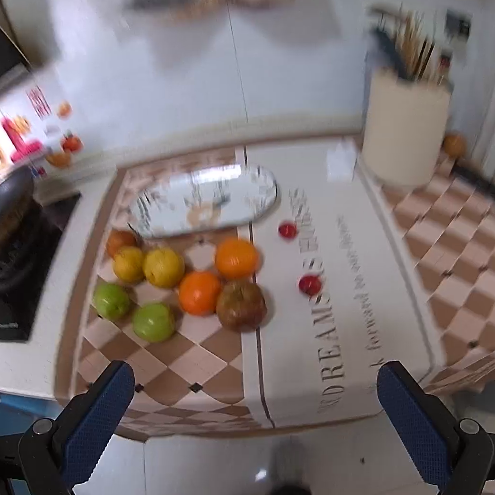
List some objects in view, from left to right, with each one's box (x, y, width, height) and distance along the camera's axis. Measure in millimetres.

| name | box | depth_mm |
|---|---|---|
| green apple | [92, 283, 39, 38] | 391 |
| orange fruit | [105, 229, 33, 29] | 445 |
| yellow lemon | [113, 246, 31, 38] | 417 |
| white rectangular plate | [129, 164, 148, 75] | 527 |
| green apple | [132, 303, 43, 40] | 368 |
| yellow lemon | [143, 248, 42, 41] | 402 |
| orange fruit | [178, 271, 44, 45] | 376 |
| orange fruit | [214, 238, 46, 42] | 402 |
| brown red apple | [216, 280, 52, 52] | 353 |
| small red fruit | [278, 222, 20, 18] | 447 |
| small red fruit | [298, 274, 25, 23] | 389 |
| beige utensil holder | [362, 70, 89, 119] | 386 |

